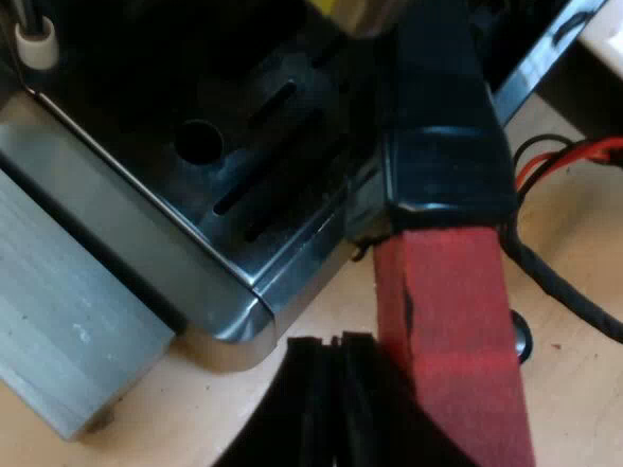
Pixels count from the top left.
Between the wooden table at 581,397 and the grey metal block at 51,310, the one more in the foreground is the grey metal block.
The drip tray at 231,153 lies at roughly 25.6cm from the camera.
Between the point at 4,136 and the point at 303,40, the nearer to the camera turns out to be the point at 4,136.
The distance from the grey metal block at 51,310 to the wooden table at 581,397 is 25.6cm.
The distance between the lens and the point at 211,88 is 26.2cm.
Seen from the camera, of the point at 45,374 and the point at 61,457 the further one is the point at 61,457.
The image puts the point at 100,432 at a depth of 26.6cm.
